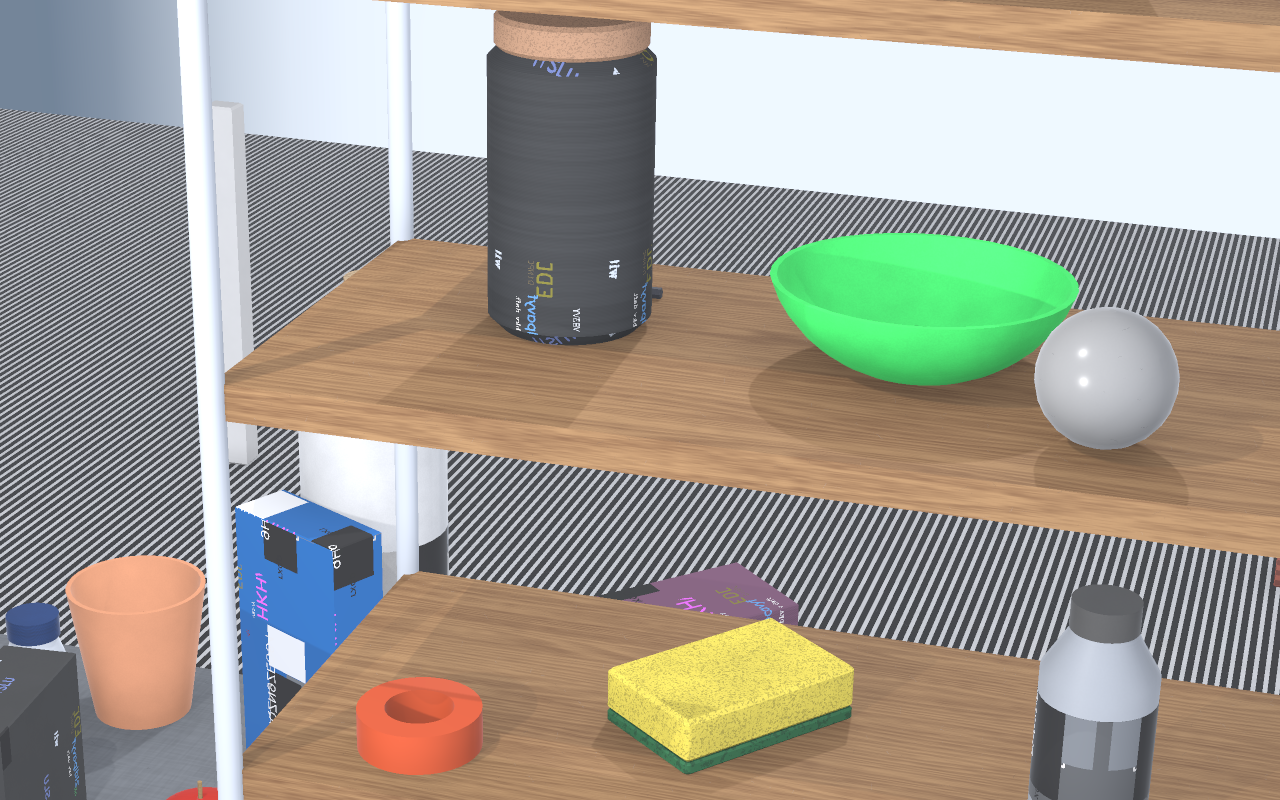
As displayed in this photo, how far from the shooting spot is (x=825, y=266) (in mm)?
1077

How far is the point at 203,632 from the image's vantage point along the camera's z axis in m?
3.572

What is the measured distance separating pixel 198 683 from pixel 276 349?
0.580m

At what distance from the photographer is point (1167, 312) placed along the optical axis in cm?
504.5

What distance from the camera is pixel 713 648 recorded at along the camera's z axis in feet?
3.705

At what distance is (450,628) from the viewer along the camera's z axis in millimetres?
1205

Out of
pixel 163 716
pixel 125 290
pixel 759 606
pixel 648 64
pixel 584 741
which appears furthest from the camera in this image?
pixel 125 290

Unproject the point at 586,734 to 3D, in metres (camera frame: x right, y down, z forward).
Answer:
(-0.025, 0.155, 1.106)

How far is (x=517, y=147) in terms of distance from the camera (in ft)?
3.364

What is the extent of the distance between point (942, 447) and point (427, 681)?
294mm

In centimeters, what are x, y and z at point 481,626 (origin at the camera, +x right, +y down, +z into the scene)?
(-8.0, 11.5, 120.7)

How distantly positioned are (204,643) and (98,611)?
2.105m

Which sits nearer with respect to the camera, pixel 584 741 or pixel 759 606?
pixel 584 741

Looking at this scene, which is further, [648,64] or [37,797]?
[37,797]

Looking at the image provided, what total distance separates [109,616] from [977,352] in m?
0.690

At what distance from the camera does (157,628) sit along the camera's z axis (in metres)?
1.477

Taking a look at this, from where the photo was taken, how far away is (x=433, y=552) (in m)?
1.418
